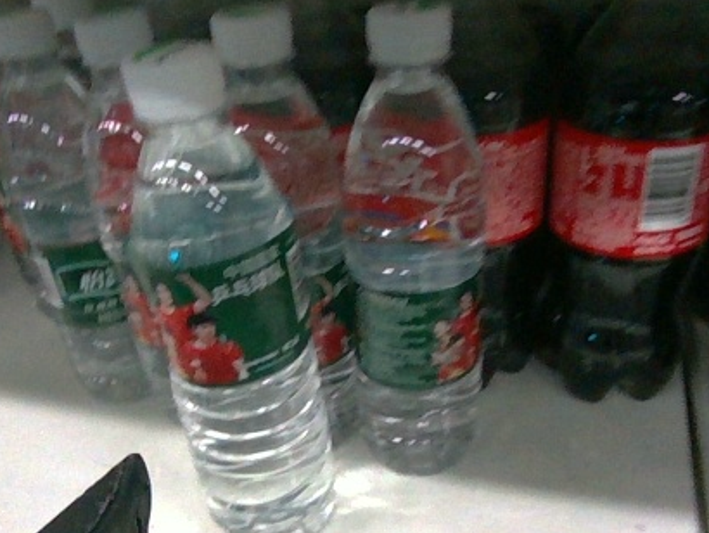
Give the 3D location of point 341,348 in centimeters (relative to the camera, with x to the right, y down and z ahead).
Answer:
(-0.6, 4.1, 34.3)

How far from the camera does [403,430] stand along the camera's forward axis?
0.34 meters

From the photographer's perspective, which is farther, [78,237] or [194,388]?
[78,237]

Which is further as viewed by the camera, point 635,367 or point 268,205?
point 635,367

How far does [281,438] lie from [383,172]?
117 millimetres

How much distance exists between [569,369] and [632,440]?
0.05 m

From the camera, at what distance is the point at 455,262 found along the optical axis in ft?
0.97

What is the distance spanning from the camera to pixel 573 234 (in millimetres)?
340

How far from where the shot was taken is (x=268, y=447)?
0.28m

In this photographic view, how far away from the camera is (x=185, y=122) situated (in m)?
0.24

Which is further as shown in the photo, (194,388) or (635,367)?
(635,367)

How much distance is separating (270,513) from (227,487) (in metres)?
0.03

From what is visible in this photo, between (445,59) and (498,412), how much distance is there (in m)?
0.20

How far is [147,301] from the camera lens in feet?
0.84

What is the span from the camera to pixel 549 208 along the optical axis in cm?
35.7

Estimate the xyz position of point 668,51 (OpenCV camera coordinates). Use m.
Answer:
(0.135, -0.092, 0.301)

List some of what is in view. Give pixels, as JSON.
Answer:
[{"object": "water bottle", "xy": [225, 301]}]

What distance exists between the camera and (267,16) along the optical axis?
28.1cm
